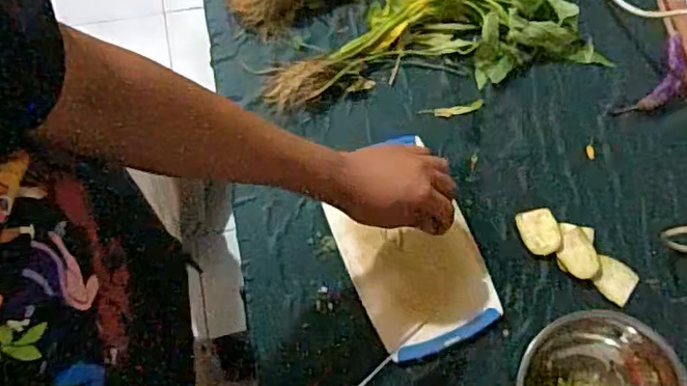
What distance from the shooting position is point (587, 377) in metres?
0.693

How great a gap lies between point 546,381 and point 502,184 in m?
0.232

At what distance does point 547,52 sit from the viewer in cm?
79.3

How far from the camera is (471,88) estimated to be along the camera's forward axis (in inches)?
30.87

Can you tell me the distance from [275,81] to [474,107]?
0.248 m

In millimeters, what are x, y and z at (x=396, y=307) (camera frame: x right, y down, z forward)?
(60, 129, 708)

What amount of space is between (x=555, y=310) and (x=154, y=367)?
1.431ft

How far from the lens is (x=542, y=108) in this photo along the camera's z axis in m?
0.784

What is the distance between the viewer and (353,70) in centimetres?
77.2

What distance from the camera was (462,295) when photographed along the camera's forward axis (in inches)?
27.59

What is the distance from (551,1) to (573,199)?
0.253m

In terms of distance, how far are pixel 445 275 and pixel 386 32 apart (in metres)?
0.309

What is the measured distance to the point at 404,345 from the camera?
690mm

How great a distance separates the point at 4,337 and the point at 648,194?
0.706 m

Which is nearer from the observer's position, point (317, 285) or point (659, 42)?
point (317, 285)

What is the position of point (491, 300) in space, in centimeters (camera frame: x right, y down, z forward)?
(16.5, 12.0, 70.0)

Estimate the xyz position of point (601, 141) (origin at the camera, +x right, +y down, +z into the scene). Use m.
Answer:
(0.320, -0.064, 0.781)

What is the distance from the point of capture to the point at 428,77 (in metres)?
0.788

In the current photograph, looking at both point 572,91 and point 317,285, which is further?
point 572,91

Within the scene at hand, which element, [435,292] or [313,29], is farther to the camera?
[313,29]

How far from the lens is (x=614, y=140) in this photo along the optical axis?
78.3 cm
